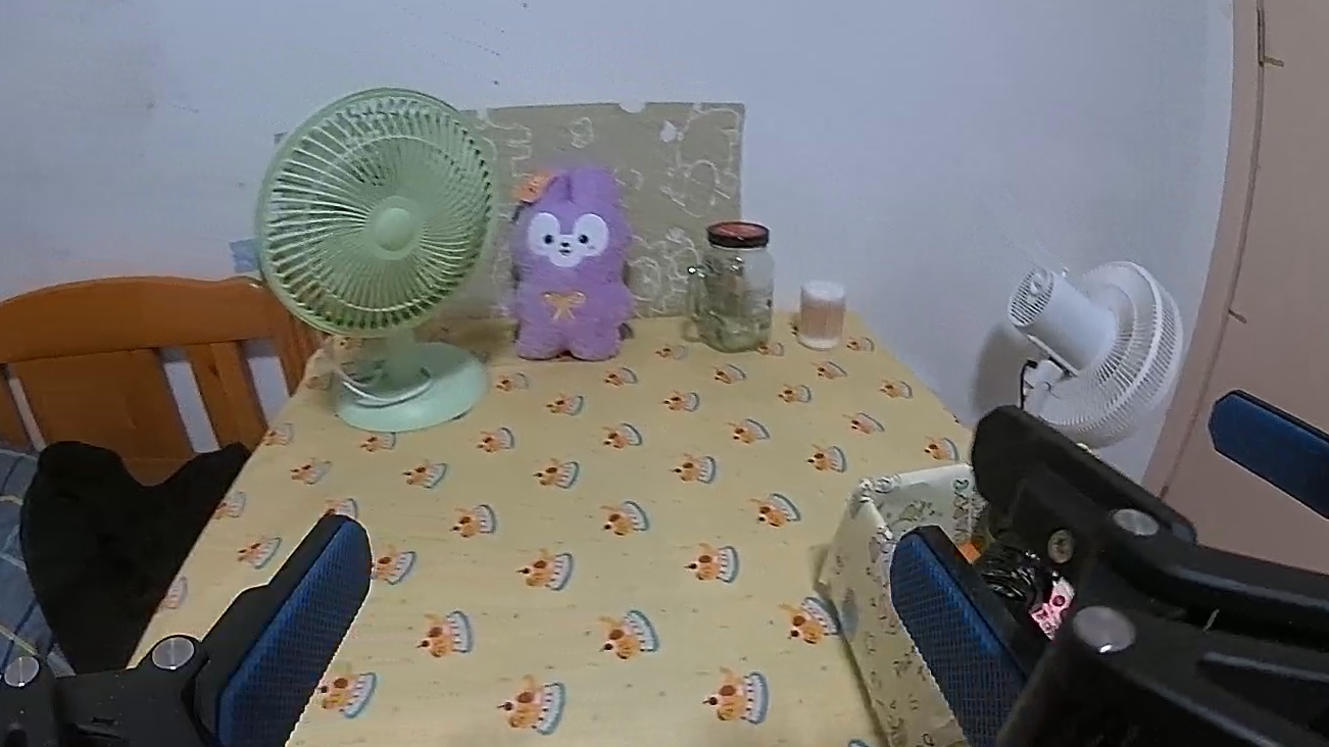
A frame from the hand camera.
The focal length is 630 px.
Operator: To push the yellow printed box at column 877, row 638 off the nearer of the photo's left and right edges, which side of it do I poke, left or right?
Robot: left
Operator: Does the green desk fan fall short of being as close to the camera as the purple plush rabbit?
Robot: no
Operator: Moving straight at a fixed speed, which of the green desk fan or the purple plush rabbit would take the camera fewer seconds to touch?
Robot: the green desk fan
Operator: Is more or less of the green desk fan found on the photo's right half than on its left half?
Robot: less
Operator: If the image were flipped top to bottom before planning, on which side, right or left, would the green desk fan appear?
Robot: left
